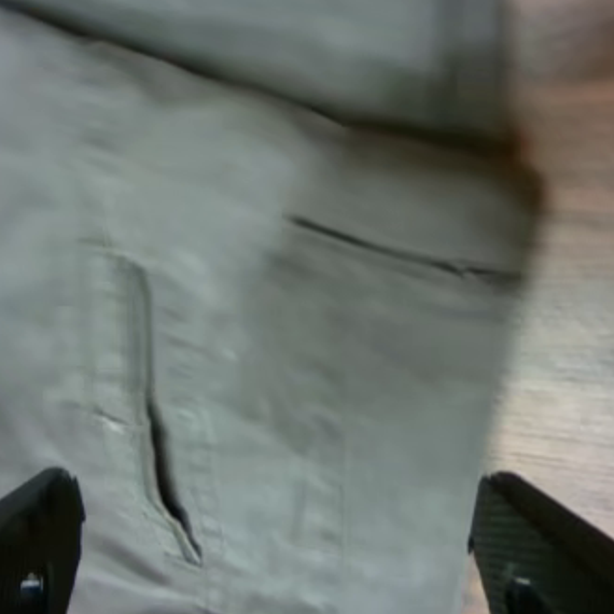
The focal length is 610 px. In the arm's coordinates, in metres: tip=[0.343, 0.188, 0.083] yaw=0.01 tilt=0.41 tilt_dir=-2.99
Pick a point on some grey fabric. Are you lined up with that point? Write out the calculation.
Grey fabric: at (288, 308)
Going straight down, the gripper lands at: (401, 277)
Offset right in the image ~ -0.033 m
Offset up in the image ~ -0.017 m
Image right, in the arm's axes = (cos(yaw), sin(yaw)) = (cos(0.01), sin(0.01)) = (1.000, 0.010)
Image up, in the arm's axes = (-sin(yaw), cos(yaw)) = (-0.010, 1.000)
Move = offset right * image right + offset up * image up = -0.033 * (1.000, 0.010) + (-0.017) * (-0.010, 1.000) = (-0.033, -0.017) m
Target = tip + move = (0.343, 0.188) + (-0.033, -0.017) = (0.310, 0.171) m
Length of the move = sqrt((-0.033)**2 + (-0.017)**2) = 0.037 m
Lined up (within 0.02 m)? 0.037 >= 0.02, so no
